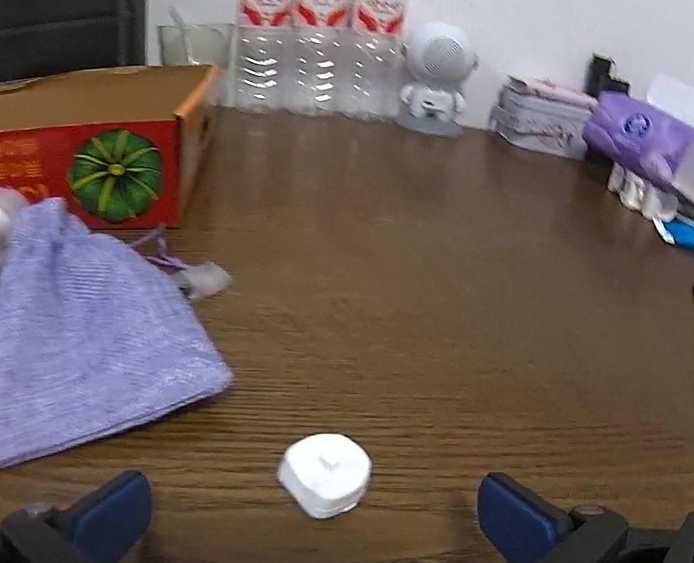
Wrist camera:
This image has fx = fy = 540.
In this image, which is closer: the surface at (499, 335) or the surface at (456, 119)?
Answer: the surface at (499, 335)
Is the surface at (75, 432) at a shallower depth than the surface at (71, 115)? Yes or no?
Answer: yes
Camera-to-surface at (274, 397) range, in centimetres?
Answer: 20.9 cm
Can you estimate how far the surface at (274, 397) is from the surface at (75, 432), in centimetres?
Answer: 7.8 cm
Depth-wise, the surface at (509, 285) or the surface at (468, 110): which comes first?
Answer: the surface at (509, 285)
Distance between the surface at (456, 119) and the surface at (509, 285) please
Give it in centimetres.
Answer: 42.7 cm
